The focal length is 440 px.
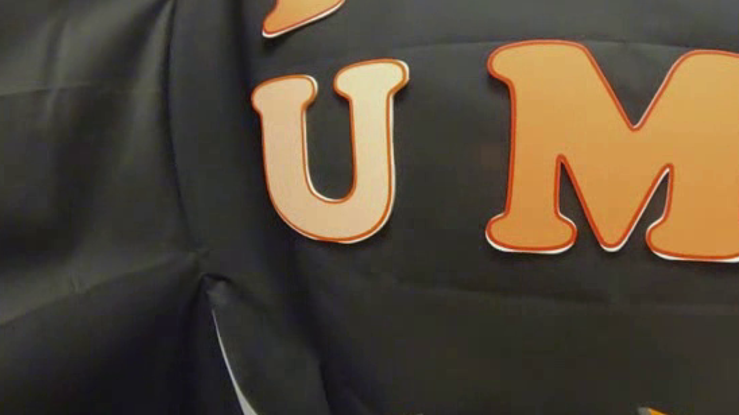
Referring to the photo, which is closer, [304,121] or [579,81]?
[579,81]

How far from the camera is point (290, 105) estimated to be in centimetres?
69.0

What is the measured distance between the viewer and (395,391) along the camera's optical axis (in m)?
0.677

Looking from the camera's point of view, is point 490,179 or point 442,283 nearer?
point 490,179

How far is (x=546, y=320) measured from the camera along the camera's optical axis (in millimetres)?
513

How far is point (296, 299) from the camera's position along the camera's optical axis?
0.824 meters

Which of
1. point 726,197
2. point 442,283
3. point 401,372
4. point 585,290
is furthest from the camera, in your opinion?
point 401,372

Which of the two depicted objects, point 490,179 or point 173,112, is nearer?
point 490,179

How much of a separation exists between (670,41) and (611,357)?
479mm

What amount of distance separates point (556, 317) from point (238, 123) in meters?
0.673

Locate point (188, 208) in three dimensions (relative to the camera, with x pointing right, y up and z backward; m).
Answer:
(-0.379, 0.007, -0.836)

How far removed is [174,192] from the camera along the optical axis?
2.701 feet

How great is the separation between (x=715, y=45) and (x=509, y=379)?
0.595m

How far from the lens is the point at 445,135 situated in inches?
21.74

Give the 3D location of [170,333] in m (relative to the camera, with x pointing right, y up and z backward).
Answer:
(-0.417, -0.256, -0.766)

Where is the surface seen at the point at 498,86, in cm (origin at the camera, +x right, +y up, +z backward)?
(15.1, 17.5, -50.7)

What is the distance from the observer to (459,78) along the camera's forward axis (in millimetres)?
532

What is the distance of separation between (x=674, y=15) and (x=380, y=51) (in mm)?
396

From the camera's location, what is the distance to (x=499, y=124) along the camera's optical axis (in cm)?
51.2

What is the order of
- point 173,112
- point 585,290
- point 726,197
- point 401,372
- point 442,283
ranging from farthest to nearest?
point 173,112 → point 401,372 → point 442,283 → point 585,290 → point 726,197

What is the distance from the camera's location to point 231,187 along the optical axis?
2.669 feet

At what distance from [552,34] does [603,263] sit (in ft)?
1.105

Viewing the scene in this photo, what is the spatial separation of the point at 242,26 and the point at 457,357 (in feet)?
2.497
